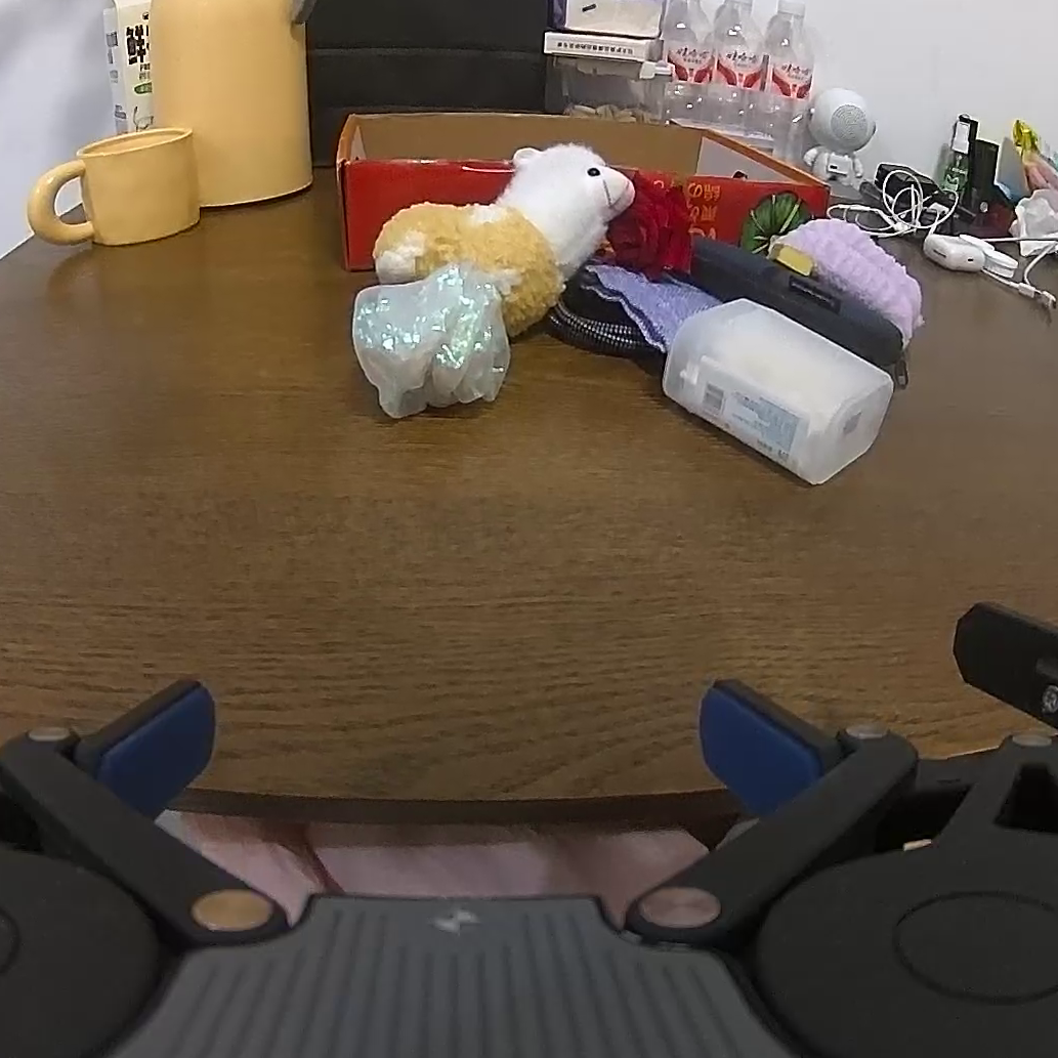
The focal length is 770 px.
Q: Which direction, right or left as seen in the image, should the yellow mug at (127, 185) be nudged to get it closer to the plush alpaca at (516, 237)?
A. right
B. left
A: A. right
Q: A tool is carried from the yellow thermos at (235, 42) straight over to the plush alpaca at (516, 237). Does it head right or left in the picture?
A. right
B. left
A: A. right
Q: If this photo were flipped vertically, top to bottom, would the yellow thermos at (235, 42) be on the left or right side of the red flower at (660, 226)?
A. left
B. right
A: A. left
